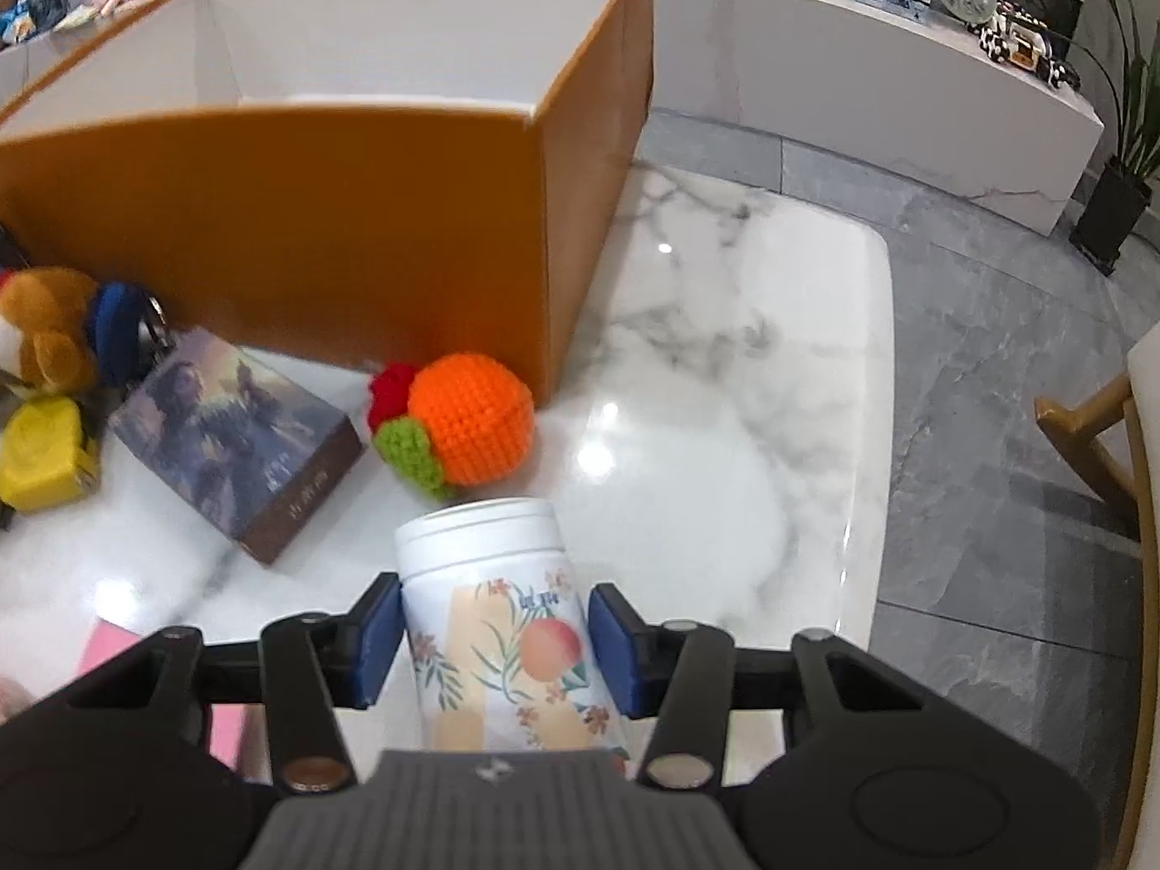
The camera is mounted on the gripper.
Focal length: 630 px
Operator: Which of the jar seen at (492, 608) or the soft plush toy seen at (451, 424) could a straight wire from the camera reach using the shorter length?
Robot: the jar
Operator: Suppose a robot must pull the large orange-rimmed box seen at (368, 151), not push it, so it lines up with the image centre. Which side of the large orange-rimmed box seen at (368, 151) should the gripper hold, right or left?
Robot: right
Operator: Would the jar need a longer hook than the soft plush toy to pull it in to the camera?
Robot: no
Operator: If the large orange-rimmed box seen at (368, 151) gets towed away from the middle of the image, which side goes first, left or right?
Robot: left
